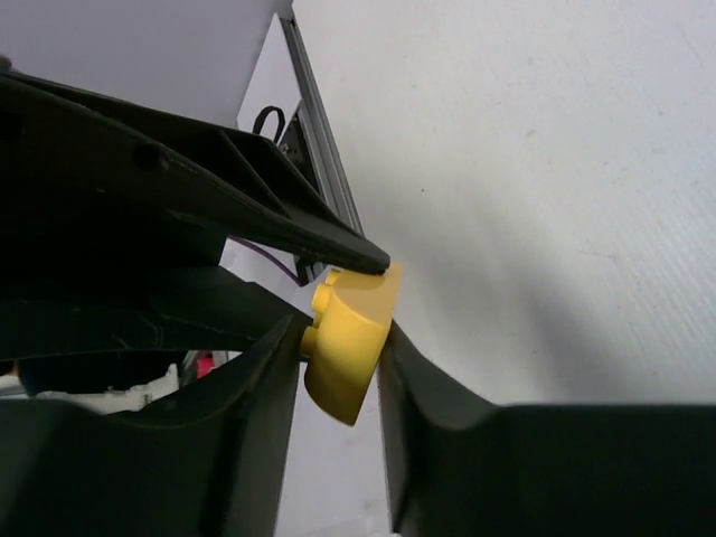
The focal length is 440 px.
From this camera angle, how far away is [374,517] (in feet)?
1.43

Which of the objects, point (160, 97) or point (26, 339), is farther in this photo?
point (160, 97)

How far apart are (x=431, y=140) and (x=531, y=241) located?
13.4cm

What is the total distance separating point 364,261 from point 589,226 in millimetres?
173

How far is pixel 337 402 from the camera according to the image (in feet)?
0.43

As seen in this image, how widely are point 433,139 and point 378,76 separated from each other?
0.386 ft

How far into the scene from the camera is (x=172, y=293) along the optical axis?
0.16 m

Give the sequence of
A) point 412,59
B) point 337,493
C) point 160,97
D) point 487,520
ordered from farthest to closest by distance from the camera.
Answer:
1. point 160,97
2. point 337,493
3. point 412,59
4. point 487,520

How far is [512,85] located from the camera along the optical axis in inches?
11.78

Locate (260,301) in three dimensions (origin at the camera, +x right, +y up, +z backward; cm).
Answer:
(-4.0, -1.1, -17.7)

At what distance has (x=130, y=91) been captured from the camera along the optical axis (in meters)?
0.73

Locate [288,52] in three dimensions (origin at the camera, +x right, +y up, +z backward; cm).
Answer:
(-10.0, 31.8, -62.1)

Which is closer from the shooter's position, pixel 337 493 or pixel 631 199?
pixel 631 199

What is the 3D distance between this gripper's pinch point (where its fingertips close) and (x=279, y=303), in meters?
0.04

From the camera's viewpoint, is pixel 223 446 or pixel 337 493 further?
pixel 337 493

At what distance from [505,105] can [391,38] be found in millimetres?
173

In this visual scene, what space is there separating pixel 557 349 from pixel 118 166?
10.04 inches

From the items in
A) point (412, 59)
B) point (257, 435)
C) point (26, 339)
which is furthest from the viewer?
point (412, 59)

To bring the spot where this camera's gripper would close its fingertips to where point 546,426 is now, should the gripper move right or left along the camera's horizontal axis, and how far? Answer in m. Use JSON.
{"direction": "right", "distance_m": 0.020}

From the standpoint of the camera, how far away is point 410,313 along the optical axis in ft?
1.30

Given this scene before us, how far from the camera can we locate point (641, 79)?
230mm

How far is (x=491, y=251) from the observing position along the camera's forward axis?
31.5cm

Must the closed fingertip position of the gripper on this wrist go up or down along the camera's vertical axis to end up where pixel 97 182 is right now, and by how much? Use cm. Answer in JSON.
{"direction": "up", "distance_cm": 4.2}

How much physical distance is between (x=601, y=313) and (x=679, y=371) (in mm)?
47

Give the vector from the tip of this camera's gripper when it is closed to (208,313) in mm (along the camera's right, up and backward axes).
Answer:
(-47, 3, -5)

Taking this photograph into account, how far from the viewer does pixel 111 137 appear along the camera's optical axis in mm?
117

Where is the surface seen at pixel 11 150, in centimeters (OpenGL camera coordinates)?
(-8.6, 3.1, -10.7)
